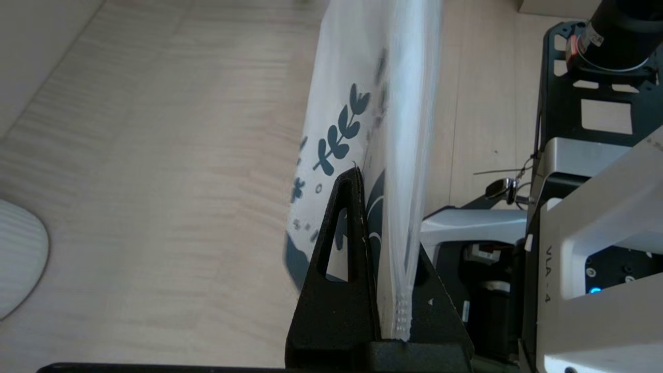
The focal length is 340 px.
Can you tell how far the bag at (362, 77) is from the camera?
13.8 centimeters

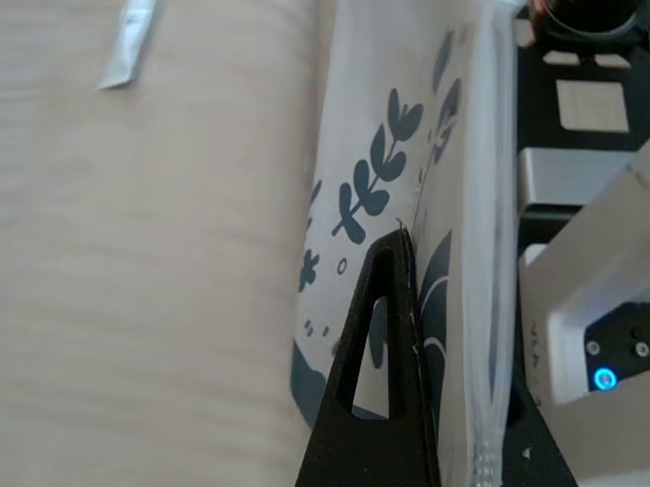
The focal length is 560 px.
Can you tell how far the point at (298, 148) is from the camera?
28.5 centimeters

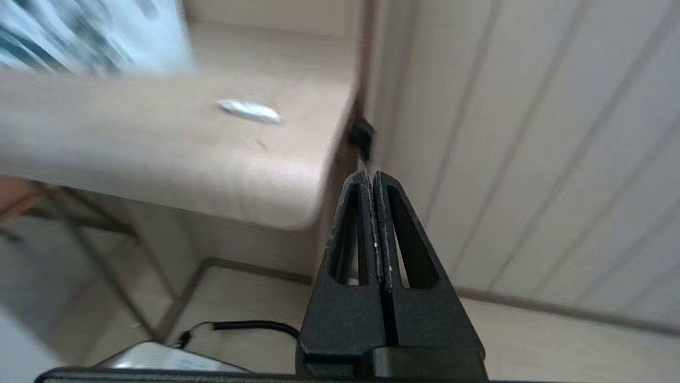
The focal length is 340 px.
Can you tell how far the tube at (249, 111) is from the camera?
39.1 centimeters

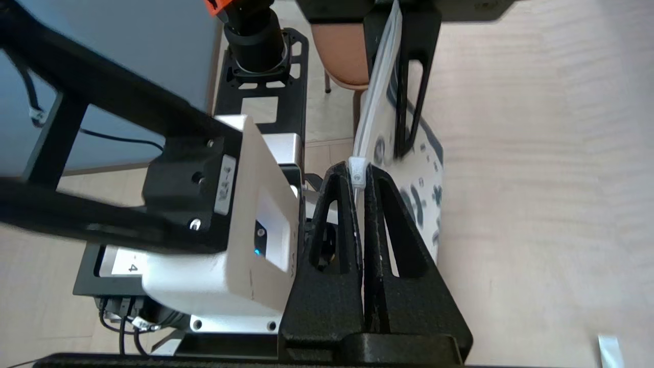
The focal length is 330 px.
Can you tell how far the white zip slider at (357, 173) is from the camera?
12.0 centimeters

